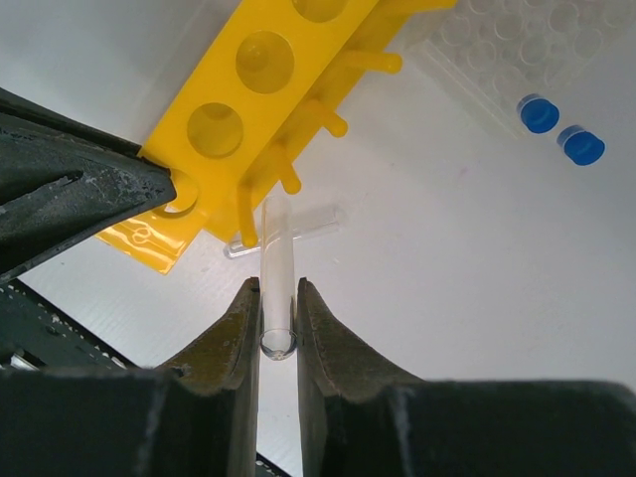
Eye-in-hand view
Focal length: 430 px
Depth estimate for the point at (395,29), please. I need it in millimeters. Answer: About 238 millimeters
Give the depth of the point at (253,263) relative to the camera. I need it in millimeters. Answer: About 289 millimeters
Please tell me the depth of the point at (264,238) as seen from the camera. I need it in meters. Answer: About 0.169 meters
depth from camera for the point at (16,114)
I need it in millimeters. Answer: About 140 millimeters
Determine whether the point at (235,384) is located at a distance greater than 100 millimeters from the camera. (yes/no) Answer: No
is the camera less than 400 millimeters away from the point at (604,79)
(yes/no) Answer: Yes
